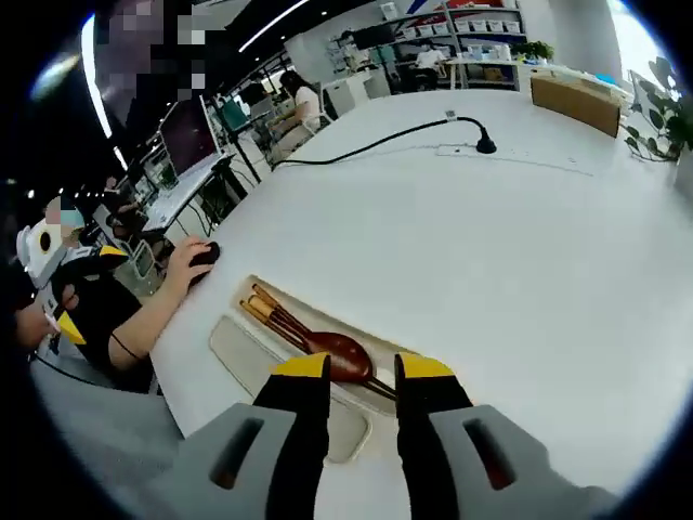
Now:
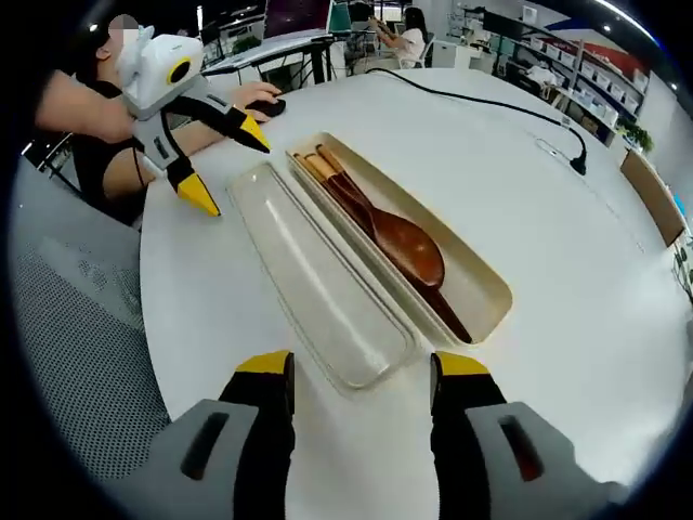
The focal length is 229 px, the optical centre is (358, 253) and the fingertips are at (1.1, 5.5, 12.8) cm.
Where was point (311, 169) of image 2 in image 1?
[255, 313]
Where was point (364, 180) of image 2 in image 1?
[295, 308]
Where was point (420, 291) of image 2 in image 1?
[361, 383]
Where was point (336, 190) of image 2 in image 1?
[278, 324]
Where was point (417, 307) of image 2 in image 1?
[363, 393]
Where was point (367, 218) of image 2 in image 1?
[307, 342]
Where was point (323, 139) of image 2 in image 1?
[254, 280]
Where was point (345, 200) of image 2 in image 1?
[288, 332]
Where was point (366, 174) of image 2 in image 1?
[294, 303]
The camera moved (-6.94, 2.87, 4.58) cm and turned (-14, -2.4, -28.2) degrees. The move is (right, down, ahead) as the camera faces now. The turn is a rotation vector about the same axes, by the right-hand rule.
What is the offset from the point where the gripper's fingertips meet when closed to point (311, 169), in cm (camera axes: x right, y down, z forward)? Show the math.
In image 1: (255, 313)
Lens distortion: too large to triangulate
Estimated depth ≈ 20.9 cm
Right of the camera ≈ -4.6 cm
Down from the camera ≈ -8.1 cm
From the fingertips = (right, down, depth) - fingertips = (-4.6, -8.1, 20.9) - (1.1, 5.5, 12.8) = (-5.7, -13.6, 8.1) cm
Would closing now pinch that exact spot? no
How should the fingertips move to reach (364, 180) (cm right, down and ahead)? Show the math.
In image 1: (295, 308)
Lens distortion: too large to triangulate
Estimated depth ≈ 19.4 cm
Right of the camera ≈ 0.5 cm
Down from the camera ≈ -6.4 cm
From the fingertips = (right, down, depth) - fingertips = (0.5, -6.4, 19.4) - (1.1, 5.5, 12.8) = (-0.6, -11.9, 6.6) cm
Would closing now pinch that exact spot? no
